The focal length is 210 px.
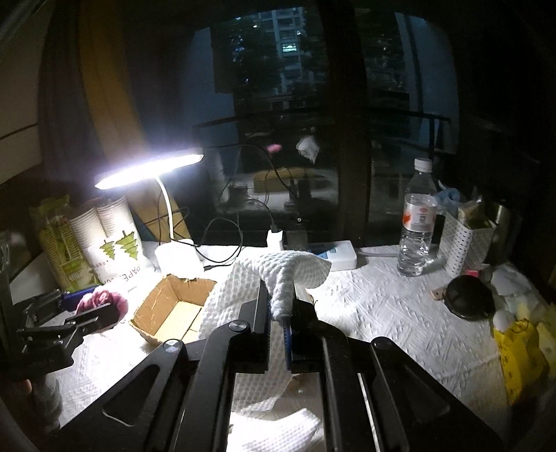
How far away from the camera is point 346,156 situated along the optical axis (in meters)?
0.438

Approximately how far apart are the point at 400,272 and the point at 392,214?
0.530 feet

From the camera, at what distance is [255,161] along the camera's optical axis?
468 millimetres

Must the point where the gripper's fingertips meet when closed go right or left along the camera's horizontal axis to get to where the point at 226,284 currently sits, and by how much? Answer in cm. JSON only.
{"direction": "left", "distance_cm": 3.5}

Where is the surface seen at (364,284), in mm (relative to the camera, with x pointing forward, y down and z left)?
(373, 109, -170)

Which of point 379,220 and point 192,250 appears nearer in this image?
point 192,250

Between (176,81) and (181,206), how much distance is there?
33.9 cm

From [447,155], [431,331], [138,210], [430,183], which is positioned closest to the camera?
[431,331]

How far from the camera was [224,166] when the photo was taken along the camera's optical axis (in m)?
0.476

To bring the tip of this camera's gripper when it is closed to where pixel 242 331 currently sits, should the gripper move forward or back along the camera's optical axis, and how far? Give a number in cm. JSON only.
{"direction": "back", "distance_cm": 5.4}

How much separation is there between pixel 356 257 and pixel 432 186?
0.208 m

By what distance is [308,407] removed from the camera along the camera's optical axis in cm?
19.0

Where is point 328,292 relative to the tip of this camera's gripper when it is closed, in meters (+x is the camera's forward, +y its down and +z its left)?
(0.237, 0.081, -0.096)

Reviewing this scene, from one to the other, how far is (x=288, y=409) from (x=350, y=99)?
545 millimetres

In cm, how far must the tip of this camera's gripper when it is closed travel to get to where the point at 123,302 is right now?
13.6

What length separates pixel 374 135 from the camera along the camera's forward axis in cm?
40.3

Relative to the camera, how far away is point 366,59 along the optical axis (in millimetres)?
327

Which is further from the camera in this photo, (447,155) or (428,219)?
(447,155)

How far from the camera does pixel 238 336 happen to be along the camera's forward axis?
74 mm

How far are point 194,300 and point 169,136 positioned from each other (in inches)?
16.10

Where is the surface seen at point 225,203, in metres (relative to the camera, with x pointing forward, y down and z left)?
(0.510, -0.058, 0.123)

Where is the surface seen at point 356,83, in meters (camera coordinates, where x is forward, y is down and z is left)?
(0.355, -0.303, -0.172)

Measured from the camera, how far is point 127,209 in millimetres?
375

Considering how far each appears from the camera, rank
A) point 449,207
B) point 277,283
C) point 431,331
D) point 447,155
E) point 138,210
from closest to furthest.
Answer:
point 277,283 → point 431,331 → point 449,207 → point 447,155 → point 138,210

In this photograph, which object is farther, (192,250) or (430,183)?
(192,250)

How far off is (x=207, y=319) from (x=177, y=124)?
507 millimetres

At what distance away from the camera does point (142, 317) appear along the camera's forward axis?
0.912ft
